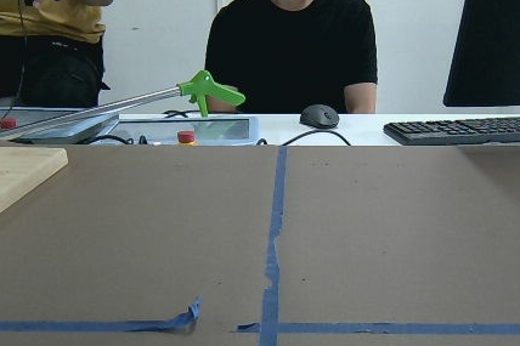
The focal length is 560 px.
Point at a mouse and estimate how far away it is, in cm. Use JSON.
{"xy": [320, 115], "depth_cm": 120.9}
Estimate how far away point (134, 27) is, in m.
2.399
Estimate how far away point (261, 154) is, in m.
0.644
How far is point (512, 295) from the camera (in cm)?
35.4
